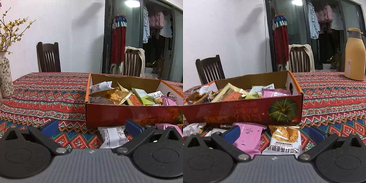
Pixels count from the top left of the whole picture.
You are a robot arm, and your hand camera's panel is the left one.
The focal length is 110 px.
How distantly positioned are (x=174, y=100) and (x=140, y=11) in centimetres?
223.1

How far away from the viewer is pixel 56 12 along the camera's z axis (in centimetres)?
90.3

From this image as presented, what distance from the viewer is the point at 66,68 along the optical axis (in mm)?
1626

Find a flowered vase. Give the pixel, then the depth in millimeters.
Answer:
(4, 76), 315 millimeters

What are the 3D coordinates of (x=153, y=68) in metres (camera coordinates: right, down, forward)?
(2.317, -0.872, 3.403)

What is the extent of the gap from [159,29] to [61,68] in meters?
2.94

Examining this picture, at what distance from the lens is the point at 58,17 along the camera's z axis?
39.41 inches

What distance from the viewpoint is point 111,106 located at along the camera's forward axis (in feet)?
0.66

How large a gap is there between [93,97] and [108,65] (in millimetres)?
1650

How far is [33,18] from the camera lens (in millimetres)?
557

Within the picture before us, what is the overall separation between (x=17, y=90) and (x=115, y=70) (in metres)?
1.44

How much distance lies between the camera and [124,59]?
4.954 feet

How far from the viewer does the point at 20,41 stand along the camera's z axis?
0.51 meters

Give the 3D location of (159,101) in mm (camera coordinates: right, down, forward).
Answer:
(226, 33, 294)

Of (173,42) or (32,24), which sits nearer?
(32,24)

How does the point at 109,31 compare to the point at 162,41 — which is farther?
the point at 162,41

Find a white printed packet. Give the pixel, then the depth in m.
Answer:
[114,136], 0.175 m

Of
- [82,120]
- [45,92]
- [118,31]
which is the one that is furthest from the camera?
[118,31]

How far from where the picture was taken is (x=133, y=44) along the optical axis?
1850mm
